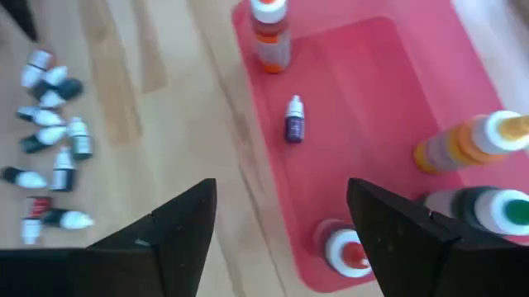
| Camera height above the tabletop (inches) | 10.8 |
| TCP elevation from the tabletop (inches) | 6.4 |
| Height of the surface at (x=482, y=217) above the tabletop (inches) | 3.4 |
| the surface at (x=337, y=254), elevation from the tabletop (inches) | 3.8 |
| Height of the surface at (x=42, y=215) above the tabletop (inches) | 0.6 |
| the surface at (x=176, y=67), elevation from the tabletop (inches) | 0.0 |
